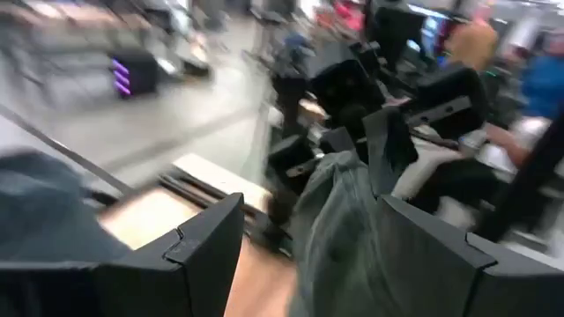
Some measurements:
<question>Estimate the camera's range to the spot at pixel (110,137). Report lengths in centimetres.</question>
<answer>Roughly 254.4 cm.</answer>
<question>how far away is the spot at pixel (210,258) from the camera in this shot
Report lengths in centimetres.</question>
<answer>Roughly 7.1 cm.</answer>
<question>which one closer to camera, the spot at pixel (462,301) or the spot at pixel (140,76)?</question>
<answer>The spot at pixel (462,301).</answer>
